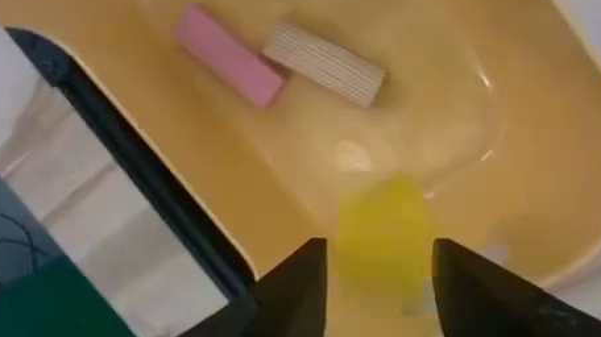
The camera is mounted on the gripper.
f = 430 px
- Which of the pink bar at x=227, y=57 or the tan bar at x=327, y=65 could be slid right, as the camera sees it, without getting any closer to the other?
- The tan bar
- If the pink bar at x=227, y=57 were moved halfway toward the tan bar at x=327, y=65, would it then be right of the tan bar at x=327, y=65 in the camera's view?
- No
